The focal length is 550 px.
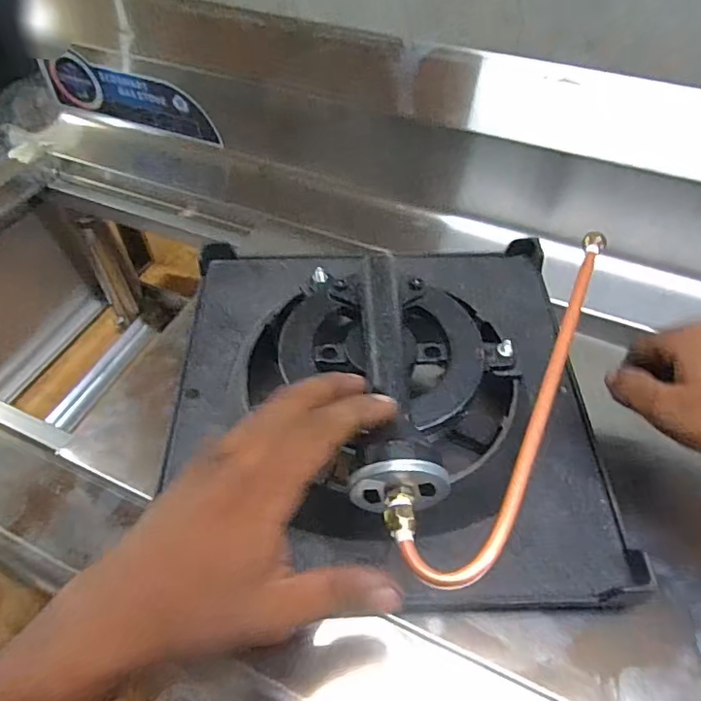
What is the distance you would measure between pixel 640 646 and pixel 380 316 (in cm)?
24.5

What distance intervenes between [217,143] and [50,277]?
13.76 inches

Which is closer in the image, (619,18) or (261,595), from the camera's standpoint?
(261,595)

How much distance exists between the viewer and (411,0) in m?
1.036

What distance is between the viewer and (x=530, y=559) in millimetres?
330

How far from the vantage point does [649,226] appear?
1.735 ft

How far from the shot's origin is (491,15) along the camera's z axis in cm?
100.9

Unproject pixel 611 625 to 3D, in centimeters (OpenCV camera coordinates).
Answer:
(15.4, 16.3, 32.4)

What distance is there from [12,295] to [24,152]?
0.195m

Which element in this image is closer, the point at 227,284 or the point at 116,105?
the point at 227,284

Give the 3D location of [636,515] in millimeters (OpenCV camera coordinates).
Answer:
(191, 110, 365)

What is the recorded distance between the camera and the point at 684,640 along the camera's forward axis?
31.7 centimetres

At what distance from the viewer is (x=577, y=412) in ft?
1.285

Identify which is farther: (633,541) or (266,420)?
(633,541)

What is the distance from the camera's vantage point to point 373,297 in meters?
0.350

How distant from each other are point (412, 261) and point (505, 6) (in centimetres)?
78.4

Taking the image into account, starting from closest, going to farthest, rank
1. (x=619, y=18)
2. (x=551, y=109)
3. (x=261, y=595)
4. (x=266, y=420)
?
(x=261, y=595), (x=266, y=420), (x=551, y=109), (x=619, y=18)

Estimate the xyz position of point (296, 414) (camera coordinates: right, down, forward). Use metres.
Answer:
(-0.026, 0.031, 0.267)

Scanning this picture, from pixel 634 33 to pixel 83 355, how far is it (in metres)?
1.075

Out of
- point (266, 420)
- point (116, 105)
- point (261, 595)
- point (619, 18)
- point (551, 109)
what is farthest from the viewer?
point (619, 18)

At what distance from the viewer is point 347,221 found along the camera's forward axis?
55.3 cm

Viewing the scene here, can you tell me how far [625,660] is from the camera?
12.33 inches

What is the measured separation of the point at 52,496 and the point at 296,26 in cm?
44.7
